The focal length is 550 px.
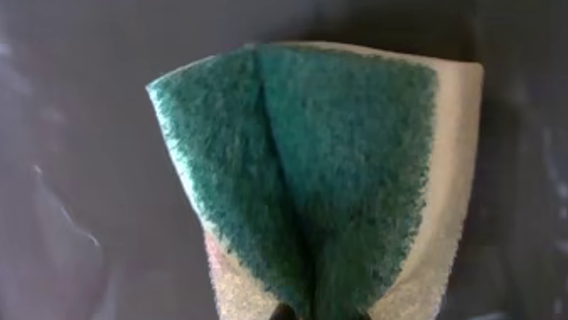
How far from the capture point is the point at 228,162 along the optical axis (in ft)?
0.315

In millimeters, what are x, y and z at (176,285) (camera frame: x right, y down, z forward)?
(-28, 33, 150)

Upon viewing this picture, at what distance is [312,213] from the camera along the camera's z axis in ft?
0.305

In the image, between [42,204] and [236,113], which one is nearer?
[236,113]

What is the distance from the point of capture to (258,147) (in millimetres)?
96

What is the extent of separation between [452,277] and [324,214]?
5.6 cm

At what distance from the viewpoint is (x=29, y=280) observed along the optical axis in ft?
0.521

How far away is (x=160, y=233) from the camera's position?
146 mm

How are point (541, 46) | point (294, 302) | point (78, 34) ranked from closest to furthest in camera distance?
1. point (294, 302)
2. point (541, 46)
3. point (78, 34)

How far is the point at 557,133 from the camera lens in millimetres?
118

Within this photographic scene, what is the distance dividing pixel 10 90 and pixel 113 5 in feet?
0.121

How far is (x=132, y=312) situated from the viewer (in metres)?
0.155

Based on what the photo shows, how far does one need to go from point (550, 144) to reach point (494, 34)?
0.028m

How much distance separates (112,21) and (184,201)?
4.8 cm

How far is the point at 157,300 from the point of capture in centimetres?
15.2

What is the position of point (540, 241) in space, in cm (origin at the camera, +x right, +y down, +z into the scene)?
(6.0, 1.9, 12.6)

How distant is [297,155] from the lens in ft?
0.310

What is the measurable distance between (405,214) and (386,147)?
12 mm

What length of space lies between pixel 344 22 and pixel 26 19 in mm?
79

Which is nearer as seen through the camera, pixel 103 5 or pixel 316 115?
pixel 316 115

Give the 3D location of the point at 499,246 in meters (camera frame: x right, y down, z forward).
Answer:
(0.051, 0.021, 0.128)

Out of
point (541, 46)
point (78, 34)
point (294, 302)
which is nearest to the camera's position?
point (294, 302)

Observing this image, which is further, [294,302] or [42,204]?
[42,204]
